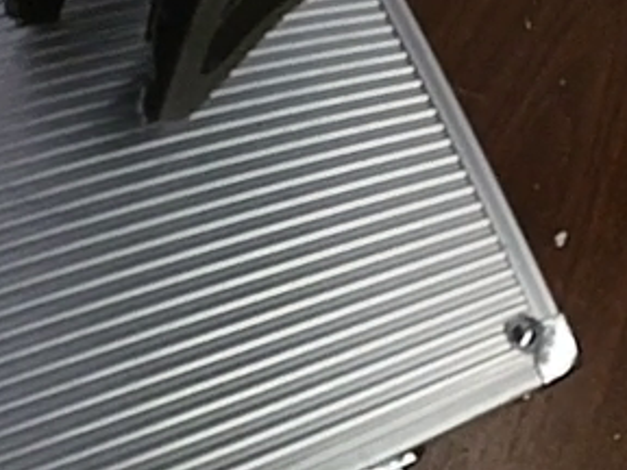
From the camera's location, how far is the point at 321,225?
0.572ft

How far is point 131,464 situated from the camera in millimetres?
142

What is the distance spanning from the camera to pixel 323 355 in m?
0.16

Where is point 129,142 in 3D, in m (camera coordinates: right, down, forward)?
(-0.044, -0.022, 0.171)

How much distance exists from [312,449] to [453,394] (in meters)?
0.04

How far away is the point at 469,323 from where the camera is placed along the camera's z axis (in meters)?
0.17

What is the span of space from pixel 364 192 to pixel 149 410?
0.243 ft

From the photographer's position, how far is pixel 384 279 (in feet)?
0.57

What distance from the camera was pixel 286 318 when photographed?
0.16 meters

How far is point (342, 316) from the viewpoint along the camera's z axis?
6.58 inches

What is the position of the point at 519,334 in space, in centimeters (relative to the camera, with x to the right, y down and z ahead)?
(5.1, 2.4, 17.6)

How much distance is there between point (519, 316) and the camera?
0.18 metres

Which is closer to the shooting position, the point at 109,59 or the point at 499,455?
the point at 109,59

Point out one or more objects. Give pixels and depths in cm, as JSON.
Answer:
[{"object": "case", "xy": [92, 240], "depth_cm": 15.9}]

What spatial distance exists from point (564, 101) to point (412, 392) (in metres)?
0.18

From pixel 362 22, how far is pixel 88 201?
9.2 cm

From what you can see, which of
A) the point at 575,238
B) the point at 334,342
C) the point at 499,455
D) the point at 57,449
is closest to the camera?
the point at 57,449

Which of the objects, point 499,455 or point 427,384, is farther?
point 499,455
